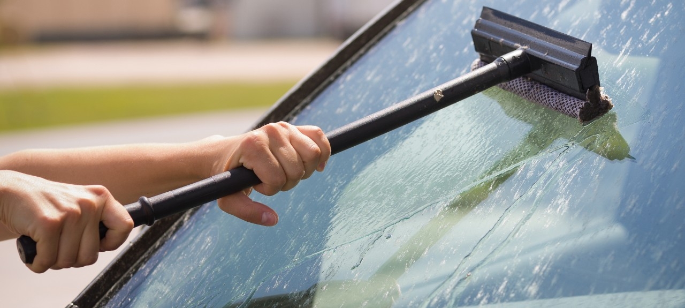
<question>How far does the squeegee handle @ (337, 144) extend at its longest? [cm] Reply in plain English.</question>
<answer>It comes to about 48.9 cm.</answer>
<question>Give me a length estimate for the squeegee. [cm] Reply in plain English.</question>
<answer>55.1 cm.</answer>
